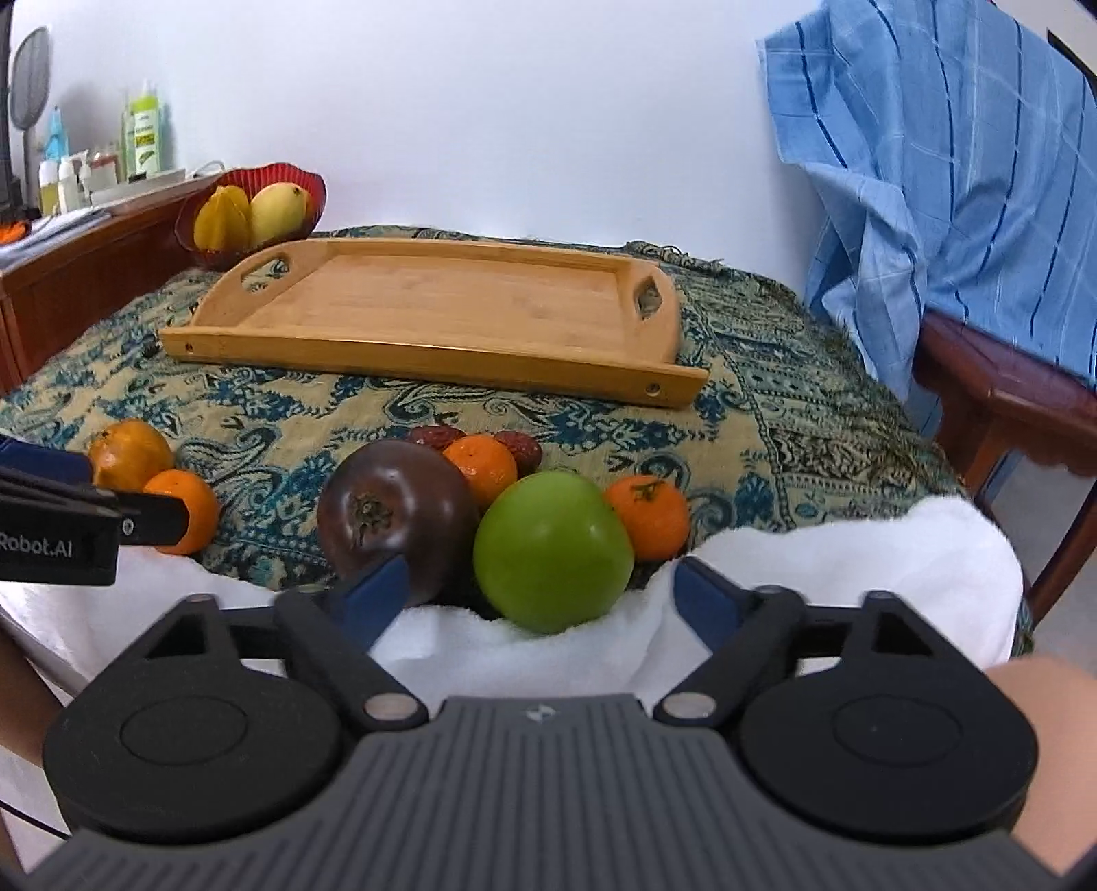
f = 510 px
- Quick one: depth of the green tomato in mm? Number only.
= 165
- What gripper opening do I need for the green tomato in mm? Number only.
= 54
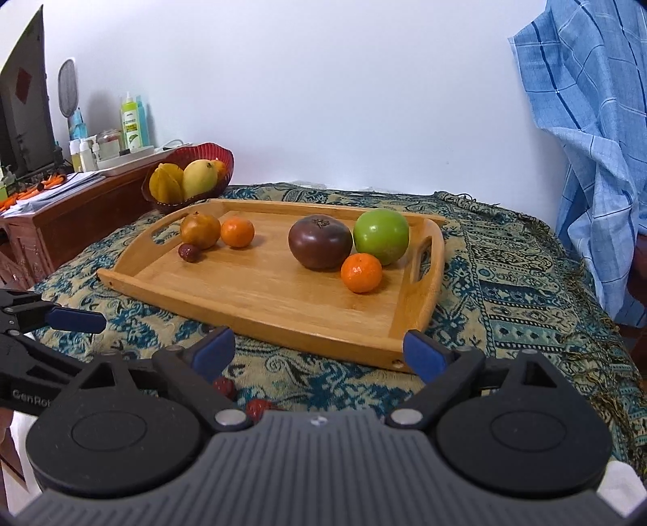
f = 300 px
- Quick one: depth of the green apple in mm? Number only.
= 284
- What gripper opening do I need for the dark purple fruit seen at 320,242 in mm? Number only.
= 65
